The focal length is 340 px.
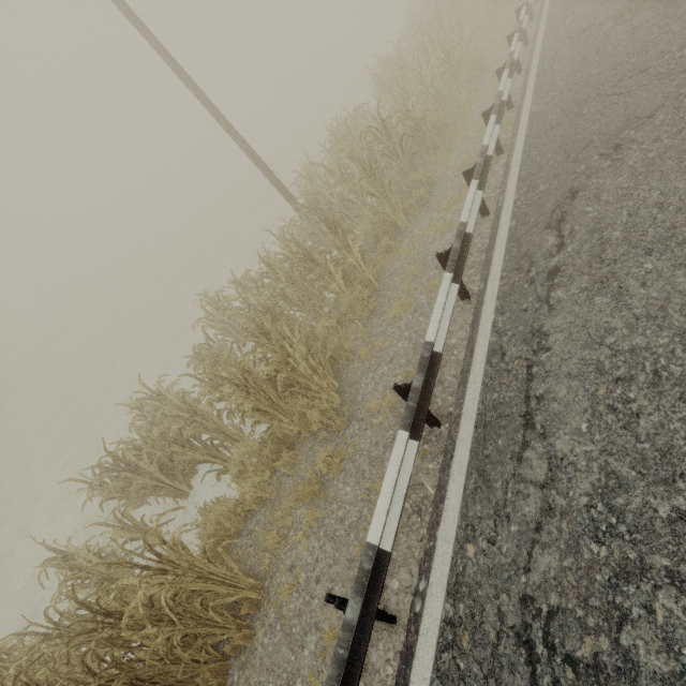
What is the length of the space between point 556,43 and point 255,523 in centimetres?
1235

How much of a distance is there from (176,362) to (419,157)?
10891 millimetres

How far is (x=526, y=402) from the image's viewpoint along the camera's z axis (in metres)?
3.44

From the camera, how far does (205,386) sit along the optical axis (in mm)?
6309

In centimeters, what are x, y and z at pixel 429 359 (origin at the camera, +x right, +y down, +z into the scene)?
(88, 17, 351)

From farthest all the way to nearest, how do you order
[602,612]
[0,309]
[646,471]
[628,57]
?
[0,309] > [628,57] > [646,471] > [602,612]

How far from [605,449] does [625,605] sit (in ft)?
3.45

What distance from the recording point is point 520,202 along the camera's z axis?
5.49m

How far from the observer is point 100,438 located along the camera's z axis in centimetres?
1298

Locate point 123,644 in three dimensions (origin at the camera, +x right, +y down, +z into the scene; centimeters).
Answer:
(-209, 287, 326)

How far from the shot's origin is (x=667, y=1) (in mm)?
6375

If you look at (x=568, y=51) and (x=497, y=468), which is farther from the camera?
(x=568, y=51)

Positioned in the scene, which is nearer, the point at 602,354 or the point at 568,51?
the point at 602,354

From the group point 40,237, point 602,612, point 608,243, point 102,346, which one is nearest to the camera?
point 602,612

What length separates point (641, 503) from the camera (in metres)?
2.46

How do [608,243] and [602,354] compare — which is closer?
[602,354]

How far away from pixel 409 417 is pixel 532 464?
114 cm

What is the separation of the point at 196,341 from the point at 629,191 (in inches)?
504

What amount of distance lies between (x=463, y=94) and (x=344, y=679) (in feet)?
42.1

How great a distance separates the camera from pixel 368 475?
425cm

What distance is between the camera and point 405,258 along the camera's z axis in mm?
6824

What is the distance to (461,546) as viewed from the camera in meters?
3.03
